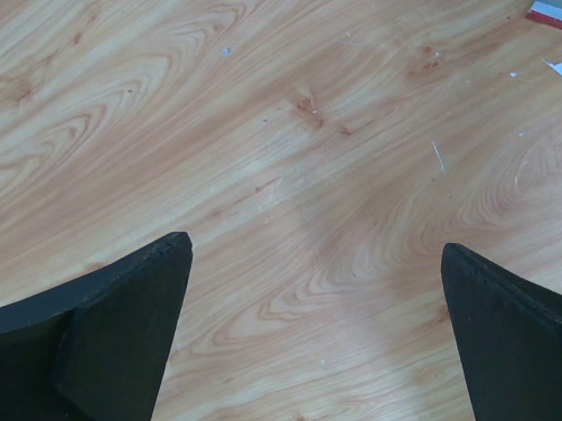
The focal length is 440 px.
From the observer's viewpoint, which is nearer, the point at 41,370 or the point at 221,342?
the point at 41,370

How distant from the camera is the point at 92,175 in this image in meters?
0.368

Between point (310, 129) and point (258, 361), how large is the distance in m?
0.173

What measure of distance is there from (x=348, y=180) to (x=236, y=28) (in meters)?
0.144

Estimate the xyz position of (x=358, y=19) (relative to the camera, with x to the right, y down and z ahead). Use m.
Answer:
(0.055, -0.135, 0.300)

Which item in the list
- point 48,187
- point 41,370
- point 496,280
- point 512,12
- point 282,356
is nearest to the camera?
point 41,370

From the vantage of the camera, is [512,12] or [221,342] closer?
[512,12]

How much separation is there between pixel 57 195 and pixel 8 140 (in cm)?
7.1

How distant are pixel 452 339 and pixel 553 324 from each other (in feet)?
0.747

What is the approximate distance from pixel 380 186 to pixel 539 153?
0.342ft

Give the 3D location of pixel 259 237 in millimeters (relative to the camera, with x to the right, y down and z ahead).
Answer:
(-15, 20, 325)

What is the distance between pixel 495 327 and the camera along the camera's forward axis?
101 millimetres

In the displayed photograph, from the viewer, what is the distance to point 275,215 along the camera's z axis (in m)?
0.321

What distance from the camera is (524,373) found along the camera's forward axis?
0.086 m

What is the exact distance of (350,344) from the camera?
0.306 meters

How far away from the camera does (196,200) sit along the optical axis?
0.340m

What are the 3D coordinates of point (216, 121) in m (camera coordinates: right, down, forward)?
(-0.048, -0.068, 0.334)

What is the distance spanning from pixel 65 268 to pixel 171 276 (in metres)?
0.283

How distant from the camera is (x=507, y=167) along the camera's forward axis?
272mm

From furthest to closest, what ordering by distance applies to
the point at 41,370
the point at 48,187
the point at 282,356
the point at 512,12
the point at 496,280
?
the point at 48,187 → the point at 282,356 → the point at 512,12 → the point at 496,280 → the point at 41,370

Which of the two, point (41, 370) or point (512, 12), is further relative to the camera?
point (512, 12)

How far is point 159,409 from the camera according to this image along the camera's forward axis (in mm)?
352

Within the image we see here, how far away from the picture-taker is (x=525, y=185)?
10.61 inches
